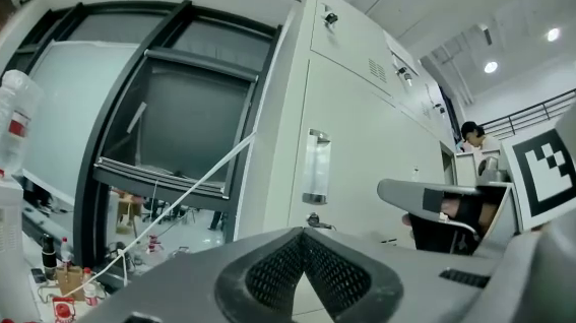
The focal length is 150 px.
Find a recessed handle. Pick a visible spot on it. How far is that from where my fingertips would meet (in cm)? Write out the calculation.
Where the fingertips would meet: at (314, 222), depth ≈ 11.0 cm
Recessed handle: at (318, 168), depth ≈ 21.9 cm
Forward = object depth − fingertip depth = 21.9 − 11.0 = 10.9 cm
Right of the fingertips ≈ 1.3 cm
Down from the fingertips ≈ -3.0 cm
Straight-line distance = √(forward² + right² + down²) = √(10.9² + 1.3² + (-3.0)²) = 11.4 cm
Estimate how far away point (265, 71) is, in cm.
102.0
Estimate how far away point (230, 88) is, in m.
0.955
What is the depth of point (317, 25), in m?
0.311
